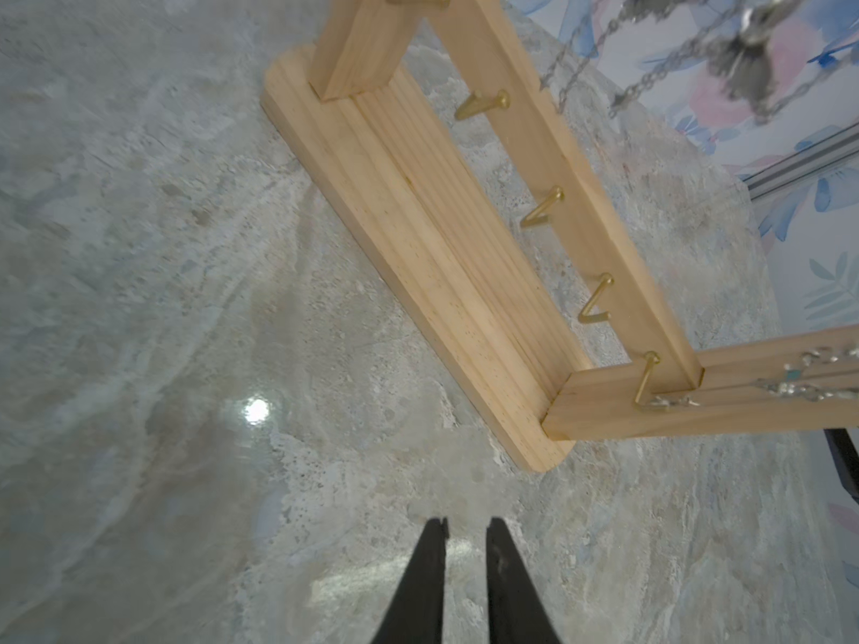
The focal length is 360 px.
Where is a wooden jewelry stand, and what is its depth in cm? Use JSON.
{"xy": [364, 132], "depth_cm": 19.0}
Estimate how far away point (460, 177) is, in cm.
22.2
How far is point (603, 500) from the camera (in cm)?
24.3
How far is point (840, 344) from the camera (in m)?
0.131
